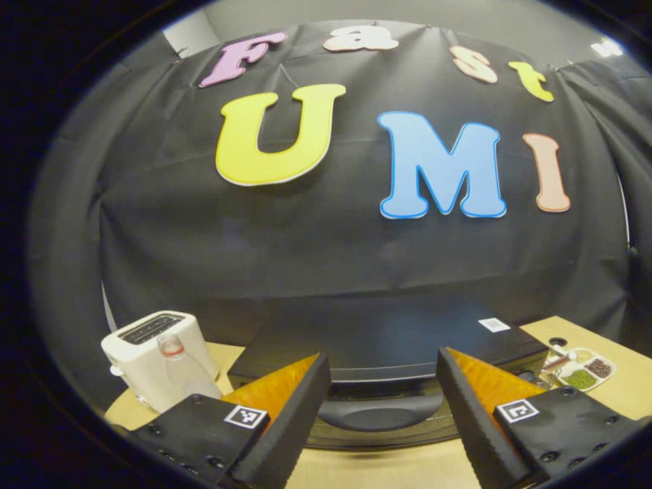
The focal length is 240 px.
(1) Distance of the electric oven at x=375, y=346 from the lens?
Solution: roughly 9.5 inches
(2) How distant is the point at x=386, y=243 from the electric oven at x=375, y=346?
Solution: roughly 12.5 inches
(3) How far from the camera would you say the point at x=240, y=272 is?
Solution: roughly 21.5 inches
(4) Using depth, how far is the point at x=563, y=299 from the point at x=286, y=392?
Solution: roughly 35.3 inches
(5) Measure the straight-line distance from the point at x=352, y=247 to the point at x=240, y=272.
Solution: roughly 10.9 inches
